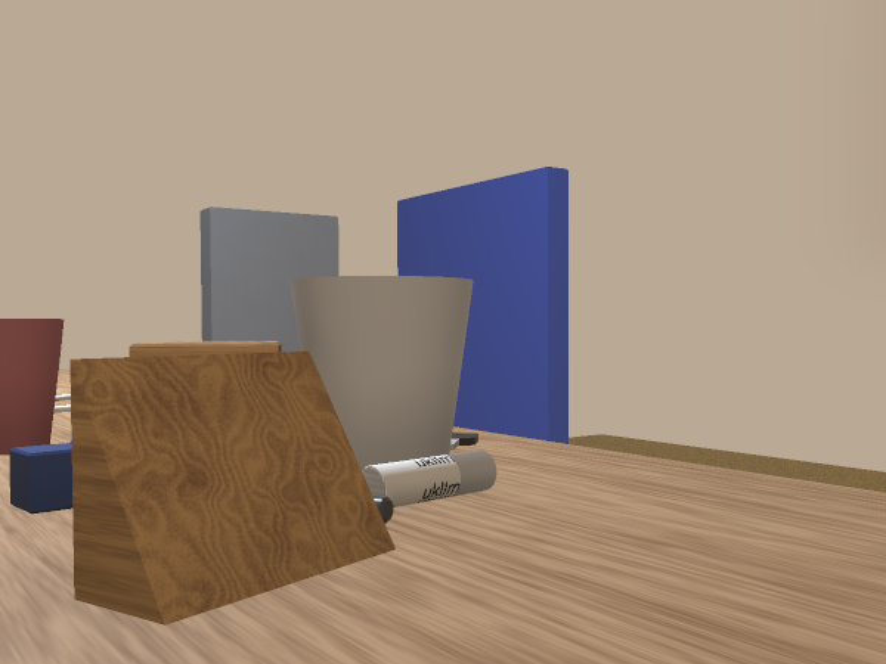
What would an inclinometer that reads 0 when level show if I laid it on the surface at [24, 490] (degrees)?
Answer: 90
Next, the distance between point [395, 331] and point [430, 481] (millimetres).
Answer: 65
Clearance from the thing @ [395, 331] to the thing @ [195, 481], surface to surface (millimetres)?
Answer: 80
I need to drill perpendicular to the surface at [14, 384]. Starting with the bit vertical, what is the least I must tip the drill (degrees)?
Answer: 83
